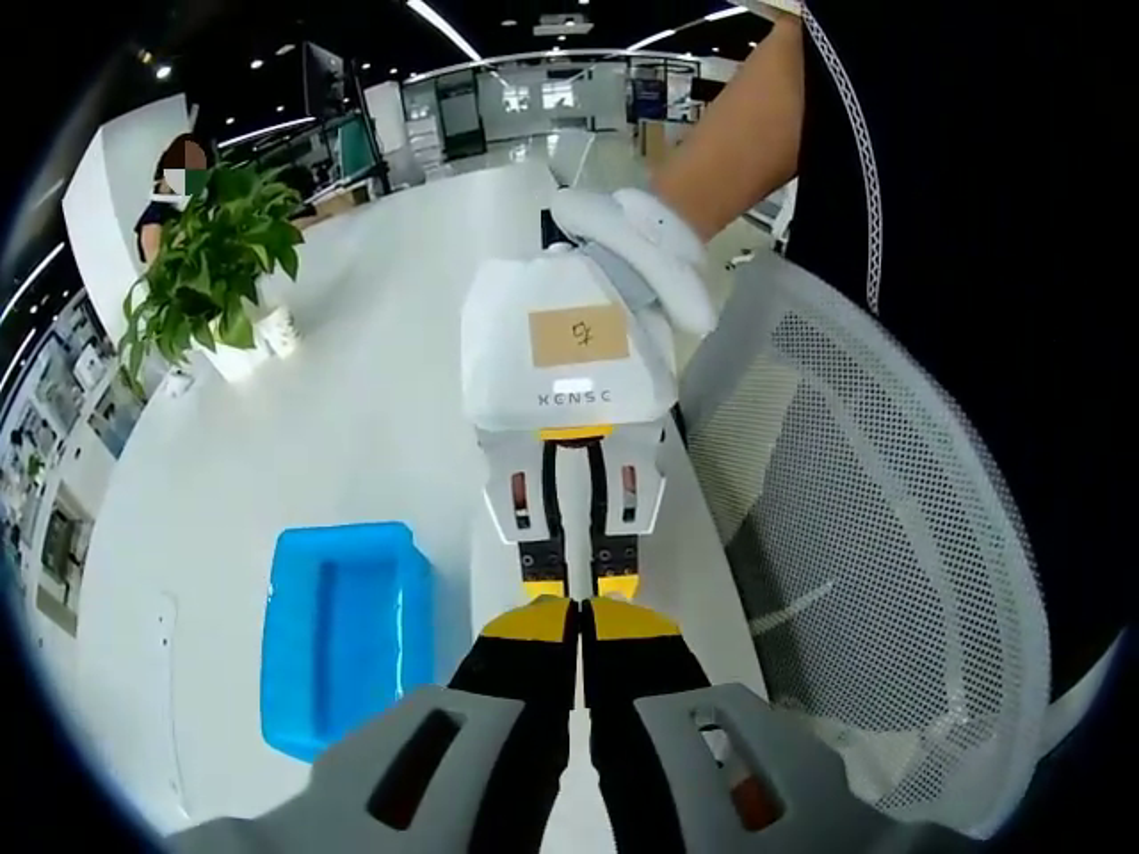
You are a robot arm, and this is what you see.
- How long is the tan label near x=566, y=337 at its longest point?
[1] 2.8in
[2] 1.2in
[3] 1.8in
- 2
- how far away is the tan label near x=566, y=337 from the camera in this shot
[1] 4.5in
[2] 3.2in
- 1
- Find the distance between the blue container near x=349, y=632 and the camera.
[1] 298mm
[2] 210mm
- 2
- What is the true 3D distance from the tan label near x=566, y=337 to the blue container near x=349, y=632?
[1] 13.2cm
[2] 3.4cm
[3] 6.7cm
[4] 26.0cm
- 4
